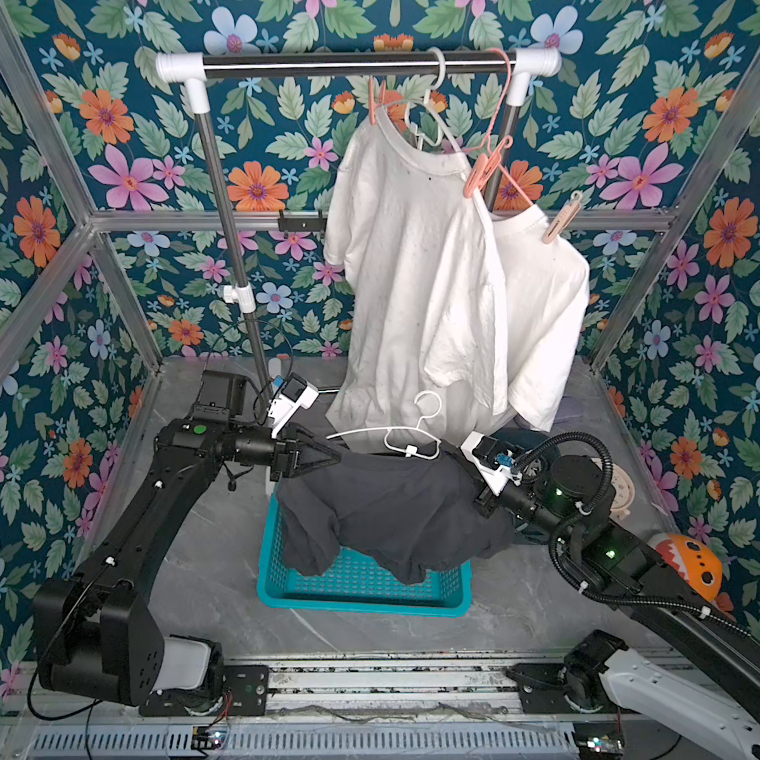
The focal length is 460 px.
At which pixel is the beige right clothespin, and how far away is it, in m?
(570, 208), 0.568 m
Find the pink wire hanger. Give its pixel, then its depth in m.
(499, 149), 0.536 m
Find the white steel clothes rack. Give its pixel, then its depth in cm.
(239, 298), 77.8 cm
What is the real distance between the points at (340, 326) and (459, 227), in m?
0.605
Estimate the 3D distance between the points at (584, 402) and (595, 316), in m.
0.222
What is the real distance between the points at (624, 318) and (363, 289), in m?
0.684
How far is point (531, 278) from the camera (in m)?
0.667
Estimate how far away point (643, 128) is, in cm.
83.1
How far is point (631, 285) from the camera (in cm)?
107.9
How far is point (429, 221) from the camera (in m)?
0.663
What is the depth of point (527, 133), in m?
0.834
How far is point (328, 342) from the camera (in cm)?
123.0
